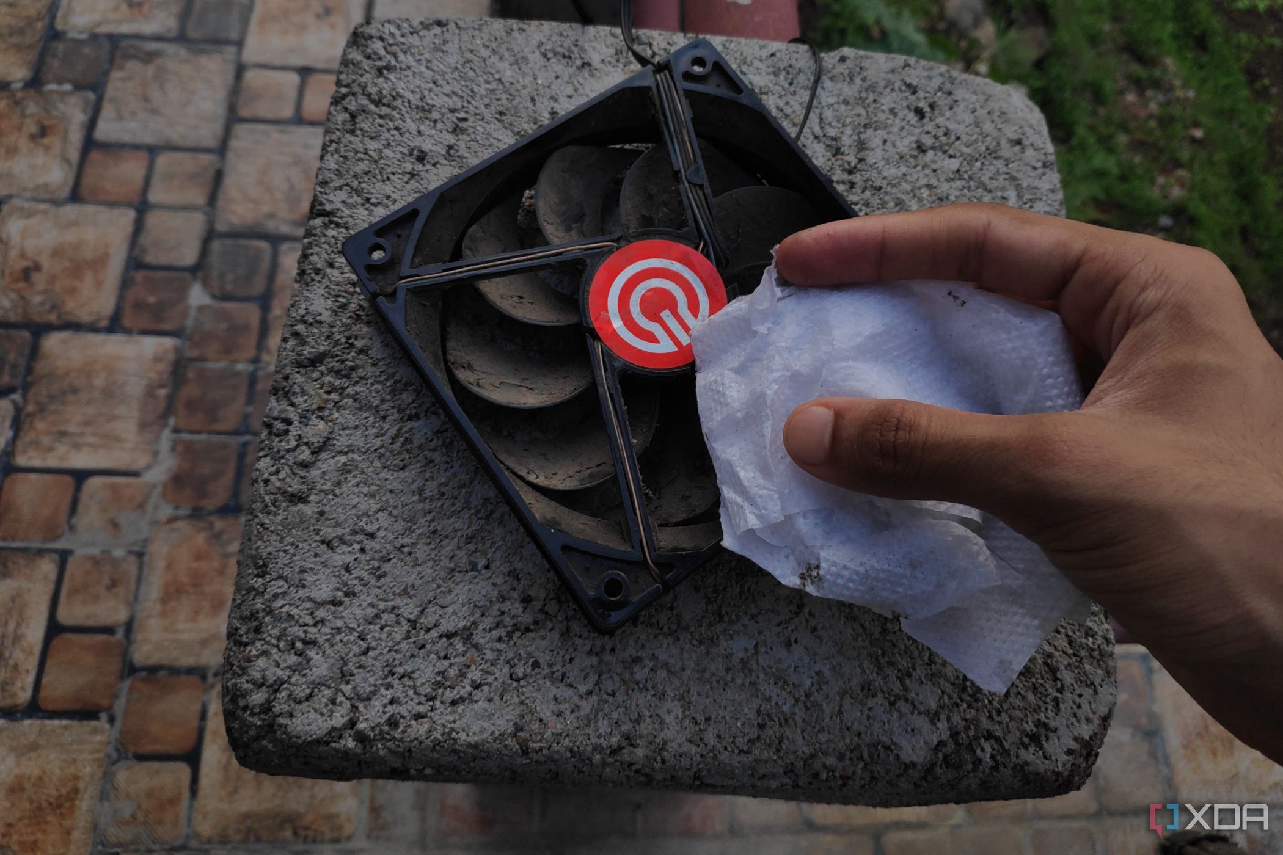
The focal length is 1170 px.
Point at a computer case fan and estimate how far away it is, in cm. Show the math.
Pixel: (595, 312)
Endpoints: (544, 553), (677, 50)
Size in pixels = √((677 - 544)² + (553 - 50)²) = 520 px
Actual size ≈ 14.3 cm
Distance = focal length · actual size / size in pixels = 1170 · 14.3 / 520 = 32.2 cm
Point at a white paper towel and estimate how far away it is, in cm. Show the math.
Pixel: (869, 532)
Endpoints: (765, 278), (1027, 659)
Size in pixels = √((1027 - 765)² + (659 - 278)²) = 462 px
Actual size ≈ 11.6 cm
Distance = focal length · actual size / size in pixels = 1170 · 11.6 / 462 = 29.4 cm
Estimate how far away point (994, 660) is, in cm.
29.2
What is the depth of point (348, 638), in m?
0.31
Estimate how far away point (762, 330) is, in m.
0.30
